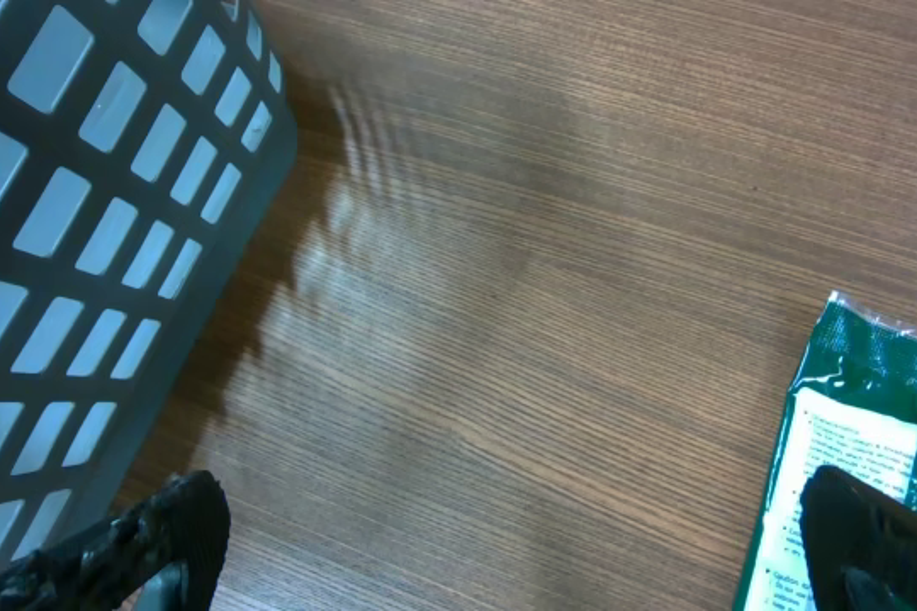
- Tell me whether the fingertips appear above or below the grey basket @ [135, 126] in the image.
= below
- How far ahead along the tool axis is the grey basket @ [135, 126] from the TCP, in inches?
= 4.6
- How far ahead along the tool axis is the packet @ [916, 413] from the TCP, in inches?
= 4.7
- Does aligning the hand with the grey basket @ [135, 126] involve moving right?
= no
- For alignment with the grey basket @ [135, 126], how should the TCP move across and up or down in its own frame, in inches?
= left: 5.0, up: 1.8
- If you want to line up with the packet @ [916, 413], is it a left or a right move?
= right
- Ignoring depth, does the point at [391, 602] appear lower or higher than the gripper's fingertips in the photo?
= lower
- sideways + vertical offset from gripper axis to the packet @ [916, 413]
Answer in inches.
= right: 6.8, down: 2.8
